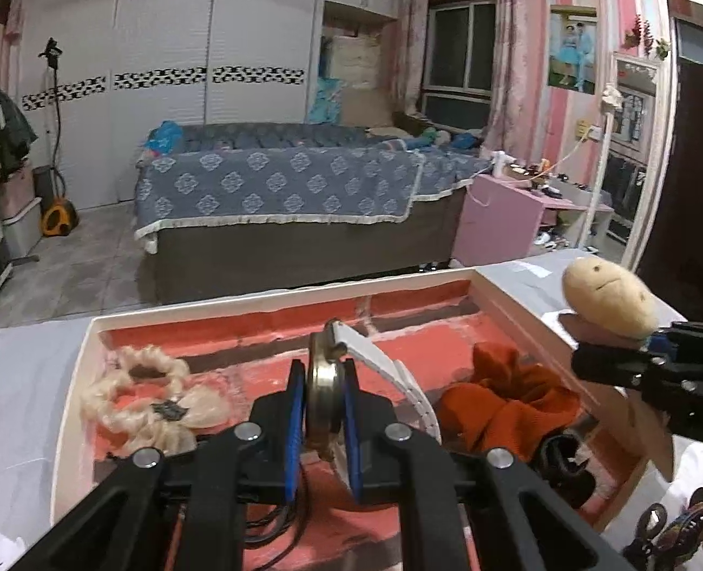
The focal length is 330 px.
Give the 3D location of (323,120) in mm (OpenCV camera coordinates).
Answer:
(-258, -1704, 3137)

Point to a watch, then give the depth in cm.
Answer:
[322,402], 10.0 cm

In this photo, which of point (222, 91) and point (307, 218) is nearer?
point (307, 218)

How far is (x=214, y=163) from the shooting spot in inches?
43.21

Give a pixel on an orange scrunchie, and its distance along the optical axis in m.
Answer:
(509, 407), 0.147 m

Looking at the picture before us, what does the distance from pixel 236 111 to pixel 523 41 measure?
101.42 inches

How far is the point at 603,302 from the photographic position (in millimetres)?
115

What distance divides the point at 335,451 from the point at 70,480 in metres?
0.129

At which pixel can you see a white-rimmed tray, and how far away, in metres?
[73, 396], 0.127 metres

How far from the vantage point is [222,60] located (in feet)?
7.821

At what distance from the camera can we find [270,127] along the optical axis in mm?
2788

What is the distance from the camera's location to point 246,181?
1189mm

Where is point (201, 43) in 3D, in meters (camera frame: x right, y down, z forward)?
(-1.296, -2.203, 2.188)

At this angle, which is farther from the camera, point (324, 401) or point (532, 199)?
point (532, 199)

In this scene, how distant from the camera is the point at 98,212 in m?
2.338

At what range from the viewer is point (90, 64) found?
68.44 inches

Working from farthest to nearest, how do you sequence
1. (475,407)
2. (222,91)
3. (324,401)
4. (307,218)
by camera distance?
(222,91) → (307,218) → (475,407) → (324,401)

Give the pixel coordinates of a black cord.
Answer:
[276,526]

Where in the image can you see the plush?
[609, 296]

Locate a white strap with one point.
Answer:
(390, 375)

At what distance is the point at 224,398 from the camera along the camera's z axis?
0.608ft

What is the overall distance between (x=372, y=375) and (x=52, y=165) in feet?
10.507

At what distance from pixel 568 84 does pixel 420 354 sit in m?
2.495
